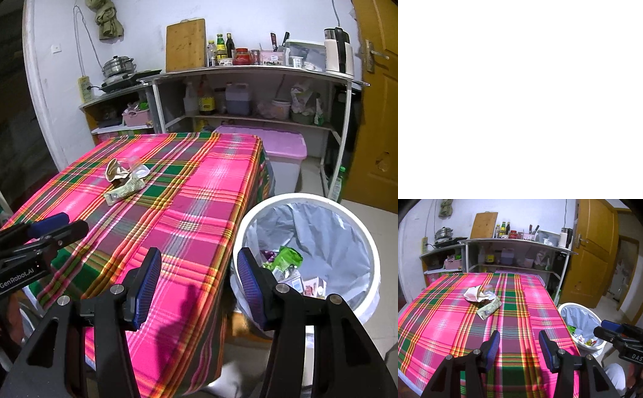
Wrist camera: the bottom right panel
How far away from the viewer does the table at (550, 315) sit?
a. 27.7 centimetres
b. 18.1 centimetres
a. 27.7 centimetres
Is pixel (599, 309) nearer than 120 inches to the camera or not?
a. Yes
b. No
a. Yes
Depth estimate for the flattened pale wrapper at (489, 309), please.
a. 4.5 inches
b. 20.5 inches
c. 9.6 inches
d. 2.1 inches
c. 9.6 inches
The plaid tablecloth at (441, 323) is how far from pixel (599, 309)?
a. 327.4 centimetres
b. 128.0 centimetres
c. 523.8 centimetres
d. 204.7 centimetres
d. 204.7 centimetres
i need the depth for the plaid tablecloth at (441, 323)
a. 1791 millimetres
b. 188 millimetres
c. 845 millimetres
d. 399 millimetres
b. 188 millimetres
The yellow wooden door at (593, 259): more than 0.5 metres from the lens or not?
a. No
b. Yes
b. Yes
